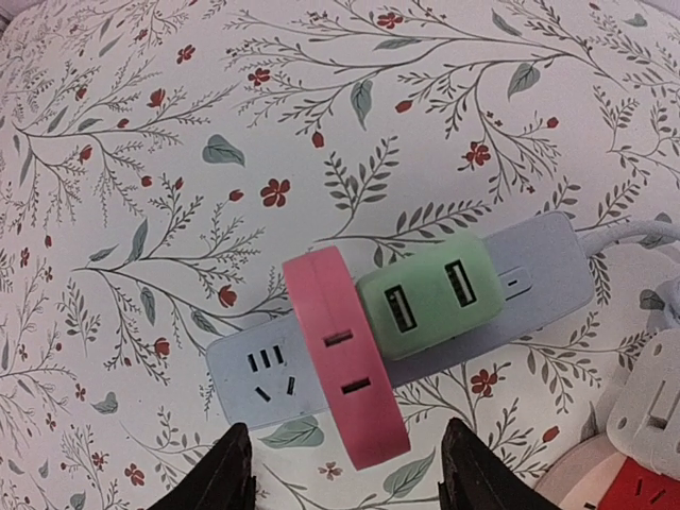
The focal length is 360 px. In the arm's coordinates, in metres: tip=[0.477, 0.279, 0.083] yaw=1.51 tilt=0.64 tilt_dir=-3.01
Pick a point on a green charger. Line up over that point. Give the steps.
Green charger: pixel (440, 292)
Spot straight below the gripper: (345, 439)
Offset right in the image ≈ 0.028 m
Offset up in the image ≈ 0.041 m
Image right, in the arm's axes = (cos(yaw), sin(yaw)) = (cos(1.51), sin(1.51)) = (0.061, 0.998)
Image up, in the arm's axes = (-sin(yaw), cos(yaw)) = (-0.998, 0.061)
Move = offset right * image right + offset up * image up = 0.028 * (0.061, 0.998) + 0.041 * (-0.998, 0.061) = (-0.039, 0.030) m
Target = tip + move = (0.477, 0.279) + (-0.039, 0.030) = (0.438, 0.309) m
Distance to move = sqrt((-0.039)^2 + 0.030^2) = 0.049 m
Lined up to begin with (within 0.02 m)? 0.049 >= 0.02, so no
